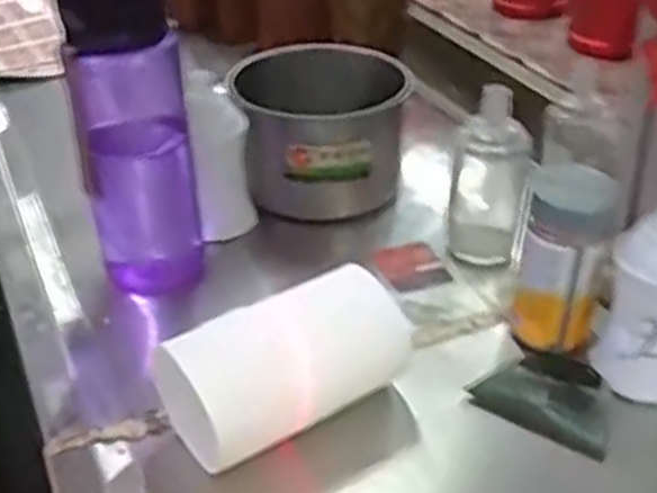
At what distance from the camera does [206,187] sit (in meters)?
0.665

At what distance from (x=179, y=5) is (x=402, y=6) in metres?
0.313

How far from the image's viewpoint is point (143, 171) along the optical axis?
0.565 m

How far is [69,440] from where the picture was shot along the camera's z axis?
1.568 feet

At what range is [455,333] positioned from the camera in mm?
568

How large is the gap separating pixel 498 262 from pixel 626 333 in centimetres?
14.3

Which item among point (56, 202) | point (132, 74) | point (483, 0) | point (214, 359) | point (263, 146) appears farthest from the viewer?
point (56, 202)

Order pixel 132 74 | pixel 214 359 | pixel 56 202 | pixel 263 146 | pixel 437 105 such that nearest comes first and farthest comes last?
pixel 214 359
pixel 132 74
pixel 263 146
pixel 437 105
pixel 56 202

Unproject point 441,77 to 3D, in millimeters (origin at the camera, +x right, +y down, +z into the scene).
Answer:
(116, -174, 919)

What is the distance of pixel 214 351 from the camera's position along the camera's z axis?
482 millimetres

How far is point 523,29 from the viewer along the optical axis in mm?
923

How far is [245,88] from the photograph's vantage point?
703mm

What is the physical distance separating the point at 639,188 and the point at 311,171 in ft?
0.761

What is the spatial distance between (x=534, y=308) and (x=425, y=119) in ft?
1.359

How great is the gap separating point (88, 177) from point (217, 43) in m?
0.493

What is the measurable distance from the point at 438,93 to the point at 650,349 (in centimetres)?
45.6

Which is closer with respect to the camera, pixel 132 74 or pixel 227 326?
pixel 227 326

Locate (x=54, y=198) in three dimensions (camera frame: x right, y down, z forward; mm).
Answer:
(-350, -61, 1148)

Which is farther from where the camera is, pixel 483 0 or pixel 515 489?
pixel 483 0

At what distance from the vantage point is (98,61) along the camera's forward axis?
0.527 meters

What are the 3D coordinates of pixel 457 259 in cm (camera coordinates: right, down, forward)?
(9.2, 0.9, 64.0)

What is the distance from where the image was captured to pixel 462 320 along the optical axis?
0.583 meters
